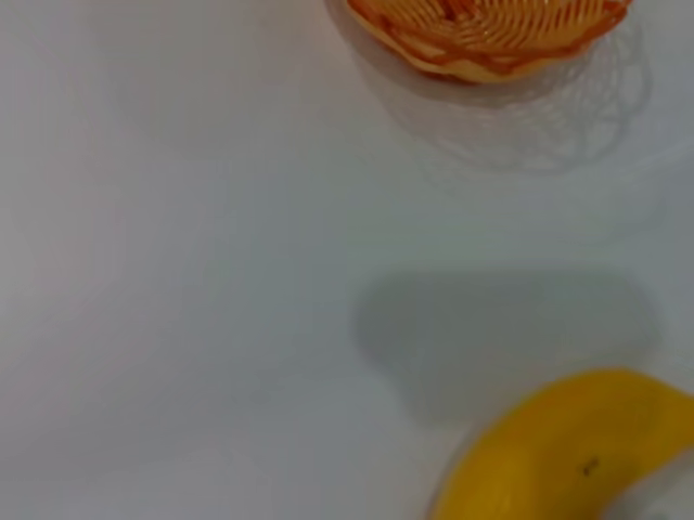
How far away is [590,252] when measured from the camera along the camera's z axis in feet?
0.764

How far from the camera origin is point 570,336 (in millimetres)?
221

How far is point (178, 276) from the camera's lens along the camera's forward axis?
21.6 cm

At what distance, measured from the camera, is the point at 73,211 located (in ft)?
0.724

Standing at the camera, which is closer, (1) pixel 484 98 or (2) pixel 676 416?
(2) pixel 676 416

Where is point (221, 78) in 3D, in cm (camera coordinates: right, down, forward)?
(-4.9, -6.8, 24.5)

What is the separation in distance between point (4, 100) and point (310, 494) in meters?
0.171

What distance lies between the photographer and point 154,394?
7.93 inches

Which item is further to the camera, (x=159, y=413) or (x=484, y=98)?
(x=484, y=98)

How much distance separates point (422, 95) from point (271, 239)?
82 mm

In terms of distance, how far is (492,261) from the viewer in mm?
228

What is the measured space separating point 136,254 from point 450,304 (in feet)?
0.347

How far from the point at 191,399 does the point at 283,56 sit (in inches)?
5.19

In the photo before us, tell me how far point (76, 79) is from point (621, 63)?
8.26 inches

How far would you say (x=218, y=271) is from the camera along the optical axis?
0.714ft

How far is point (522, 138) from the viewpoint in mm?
248

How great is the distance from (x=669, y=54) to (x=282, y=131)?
0.162 meters

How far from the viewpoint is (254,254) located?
0.725 feet

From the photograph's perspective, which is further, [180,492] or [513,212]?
[513,212]

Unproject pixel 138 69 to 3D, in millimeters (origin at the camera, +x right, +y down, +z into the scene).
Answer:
(-79, -70, 243)

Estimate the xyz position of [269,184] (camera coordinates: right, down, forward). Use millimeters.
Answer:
(-30, -27, 231)
